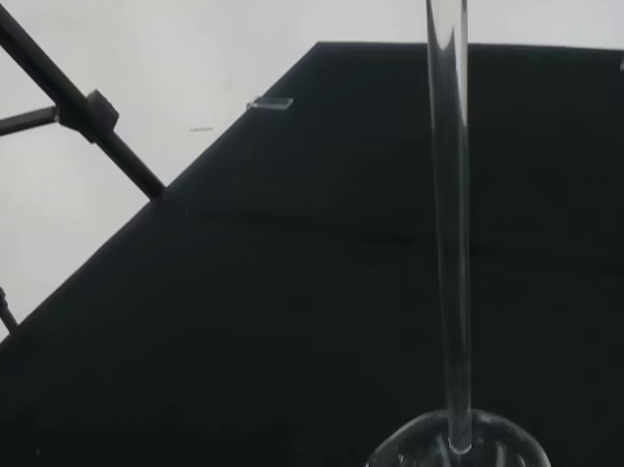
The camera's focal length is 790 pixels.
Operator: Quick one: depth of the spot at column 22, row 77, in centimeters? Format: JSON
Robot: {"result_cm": 279.6}
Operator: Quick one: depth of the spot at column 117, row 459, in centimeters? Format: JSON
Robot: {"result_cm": 46.8}
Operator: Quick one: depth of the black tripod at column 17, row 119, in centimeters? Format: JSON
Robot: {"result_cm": 68.1}
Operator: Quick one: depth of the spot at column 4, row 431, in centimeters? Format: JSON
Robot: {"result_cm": 50.2}
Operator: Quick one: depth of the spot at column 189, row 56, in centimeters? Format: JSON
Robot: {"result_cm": 272.8}
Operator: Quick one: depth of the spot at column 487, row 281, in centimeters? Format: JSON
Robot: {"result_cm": 53.7}
